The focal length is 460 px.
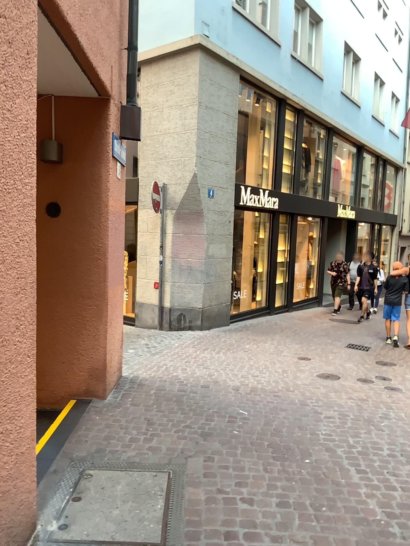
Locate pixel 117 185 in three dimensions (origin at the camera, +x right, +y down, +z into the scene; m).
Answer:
(-0.84, -0.79, 4.42)

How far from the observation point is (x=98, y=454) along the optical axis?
3.09 metres

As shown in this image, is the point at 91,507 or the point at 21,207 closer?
the point at 21,207

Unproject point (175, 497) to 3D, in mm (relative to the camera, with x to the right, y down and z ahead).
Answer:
(-167, 1323, 2615)

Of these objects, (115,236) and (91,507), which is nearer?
(91,507)

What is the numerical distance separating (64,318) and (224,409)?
1.68 metres

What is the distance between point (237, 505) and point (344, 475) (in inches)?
32.9

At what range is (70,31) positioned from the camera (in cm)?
274

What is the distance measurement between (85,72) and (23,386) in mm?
2321

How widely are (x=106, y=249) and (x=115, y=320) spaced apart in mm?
825

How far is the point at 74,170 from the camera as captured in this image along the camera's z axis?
13.3ft

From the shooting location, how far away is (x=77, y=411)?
385 centimetres

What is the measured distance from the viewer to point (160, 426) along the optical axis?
3.64 meters

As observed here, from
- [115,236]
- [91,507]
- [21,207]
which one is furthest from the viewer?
[115,236]

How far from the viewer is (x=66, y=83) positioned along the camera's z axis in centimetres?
357

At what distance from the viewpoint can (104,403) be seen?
412cm

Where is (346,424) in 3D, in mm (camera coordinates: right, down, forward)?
(1215, 1351, 3900)

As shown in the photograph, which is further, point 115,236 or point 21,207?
point 115,236

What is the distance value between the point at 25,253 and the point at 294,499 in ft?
6.68

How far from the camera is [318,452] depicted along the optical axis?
10.9 feet

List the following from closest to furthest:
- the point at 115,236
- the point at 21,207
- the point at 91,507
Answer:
the point at 21,207 < the point at 91,507 < the point at 115,236

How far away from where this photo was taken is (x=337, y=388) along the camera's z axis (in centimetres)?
494

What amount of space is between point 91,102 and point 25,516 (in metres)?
3.24
